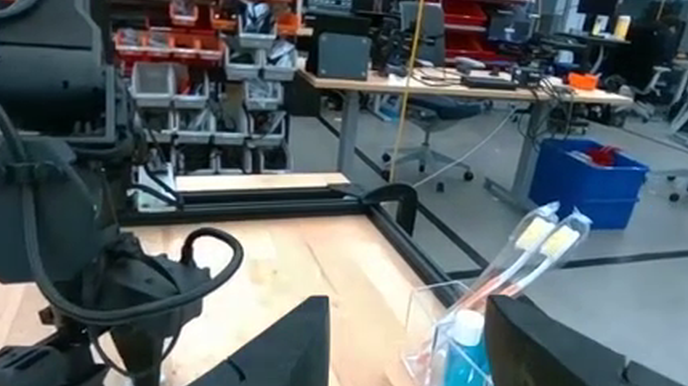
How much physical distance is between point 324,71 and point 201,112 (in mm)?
573

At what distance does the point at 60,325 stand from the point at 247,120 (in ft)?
6.805

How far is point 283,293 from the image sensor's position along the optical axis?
586mm

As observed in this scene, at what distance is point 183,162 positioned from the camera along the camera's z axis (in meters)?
2.317

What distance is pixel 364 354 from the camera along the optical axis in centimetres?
49.5

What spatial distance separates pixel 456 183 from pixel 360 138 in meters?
0.955

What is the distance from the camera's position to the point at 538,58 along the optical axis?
333.5cm

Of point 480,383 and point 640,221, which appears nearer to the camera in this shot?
point 480,383

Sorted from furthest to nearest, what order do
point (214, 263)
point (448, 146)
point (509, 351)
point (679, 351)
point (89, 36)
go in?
1. point (448, 146)
2. point (679, 351)
3. point (214, 263)
4. point (89, 36)
5. point (509, 351)

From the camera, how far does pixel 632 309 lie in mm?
2228

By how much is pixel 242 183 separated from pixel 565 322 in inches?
67.88

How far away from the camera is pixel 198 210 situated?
2.396ft

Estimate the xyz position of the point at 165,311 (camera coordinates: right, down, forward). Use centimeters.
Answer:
(-10.8, 7.2, 31.1)

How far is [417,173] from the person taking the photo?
3.573 meters

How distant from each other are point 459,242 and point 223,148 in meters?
1.274

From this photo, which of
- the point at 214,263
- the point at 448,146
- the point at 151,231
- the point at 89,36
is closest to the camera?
the point at 89,36

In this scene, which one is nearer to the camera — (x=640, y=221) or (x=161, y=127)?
(x=161, y=127)

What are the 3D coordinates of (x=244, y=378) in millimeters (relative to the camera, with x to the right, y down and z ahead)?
(-13, 24, 67)

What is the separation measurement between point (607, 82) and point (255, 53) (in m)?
2.229

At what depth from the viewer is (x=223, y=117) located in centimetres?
236.7

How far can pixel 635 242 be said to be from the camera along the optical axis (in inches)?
113.78

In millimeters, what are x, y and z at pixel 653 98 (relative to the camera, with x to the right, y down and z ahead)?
(3087, -940, 5125)

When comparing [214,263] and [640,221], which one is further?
[640,221]
